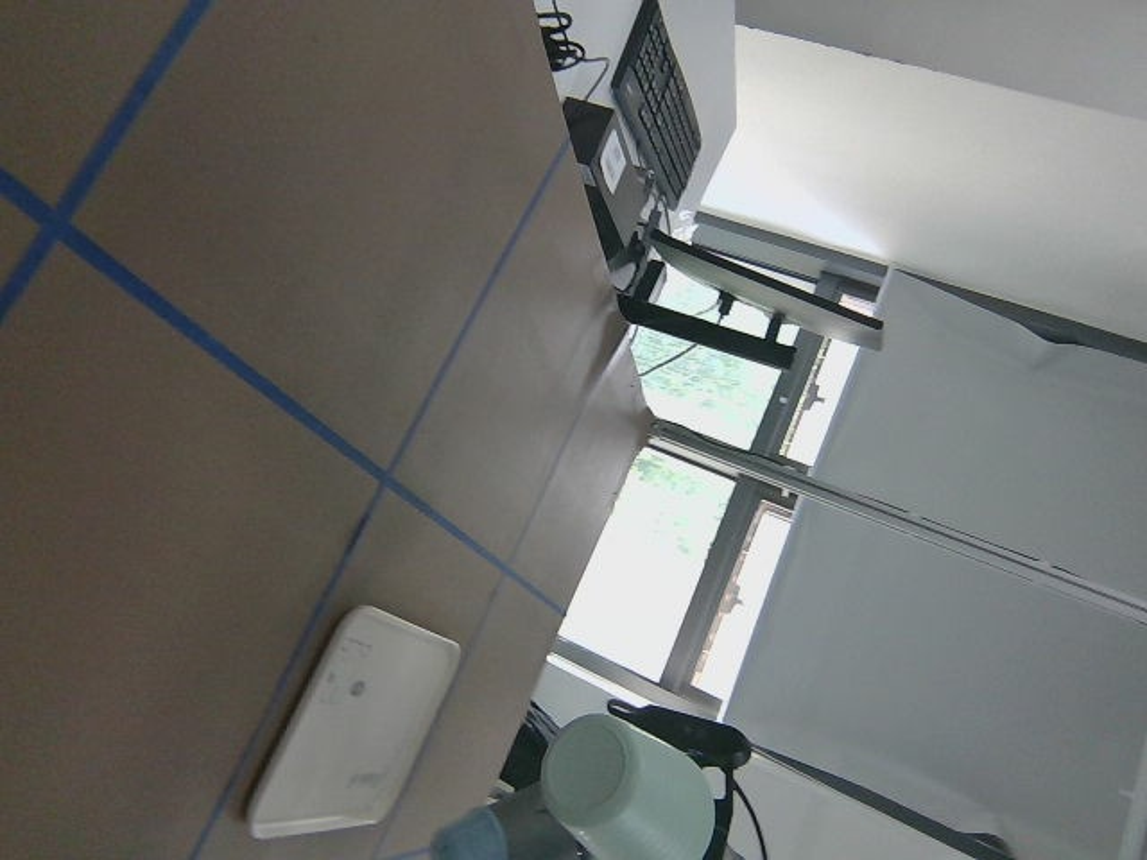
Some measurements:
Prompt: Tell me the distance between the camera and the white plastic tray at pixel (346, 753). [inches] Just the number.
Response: 30.2

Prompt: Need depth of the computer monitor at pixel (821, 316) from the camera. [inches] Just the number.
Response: 44.1

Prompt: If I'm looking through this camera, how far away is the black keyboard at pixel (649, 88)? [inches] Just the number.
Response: 41.6

